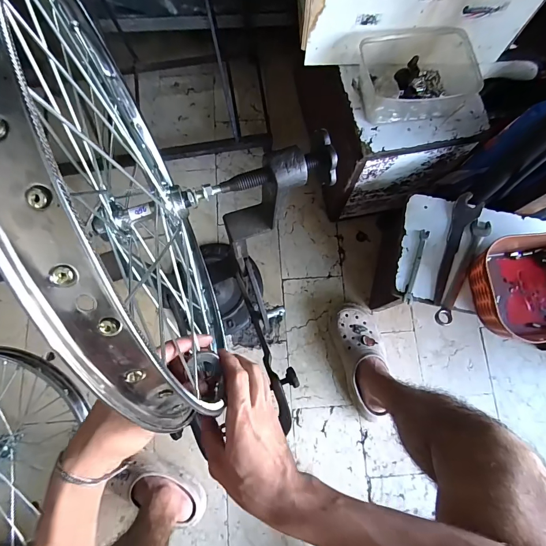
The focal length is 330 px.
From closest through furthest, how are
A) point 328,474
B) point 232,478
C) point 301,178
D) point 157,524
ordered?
point 232,478, point 301,178, point 157,524, point 328,474

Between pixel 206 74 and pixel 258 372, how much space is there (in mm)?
915

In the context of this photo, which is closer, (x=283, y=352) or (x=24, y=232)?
(x=24, y=232)

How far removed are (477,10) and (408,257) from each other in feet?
1.26

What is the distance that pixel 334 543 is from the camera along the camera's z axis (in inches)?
10.50

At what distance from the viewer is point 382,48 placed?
546 mm

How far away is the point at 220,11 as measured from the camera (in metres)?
0.80

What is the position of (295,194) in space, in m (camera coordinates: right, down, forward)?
(0.058, -0.202, 0.852)

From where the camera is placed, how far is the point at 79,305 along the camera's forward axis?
168mm

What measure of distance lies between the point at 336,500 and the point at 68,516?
0.22 m

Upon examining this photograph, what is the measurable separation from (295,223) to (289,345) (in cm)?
30.1

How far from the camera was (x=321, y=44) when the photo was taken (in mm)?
554

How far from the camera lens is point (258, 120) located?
90.0 centimetres

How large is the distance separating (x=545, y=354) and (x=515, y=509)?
68.1cm

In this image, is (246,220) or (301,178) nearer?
(301,178)

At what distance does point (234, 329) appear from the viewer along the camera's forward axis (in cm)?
78.4

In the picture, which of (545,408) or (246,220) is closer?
(246,220)

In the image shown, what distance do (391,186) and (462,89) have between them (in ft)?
0.66

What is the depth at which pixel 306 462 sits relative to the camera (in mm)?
725

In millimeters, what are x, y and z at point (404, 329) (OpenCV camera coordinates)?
(310, 134, 786)

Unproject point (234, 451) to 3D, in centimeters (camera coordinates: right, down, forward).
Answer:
(-3.5, 15.8, 29.5)

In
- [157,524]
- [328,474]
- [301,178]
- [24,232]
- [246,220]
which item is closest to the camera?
[24,232]

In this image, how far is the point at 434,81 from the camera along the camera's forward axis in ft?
1.90
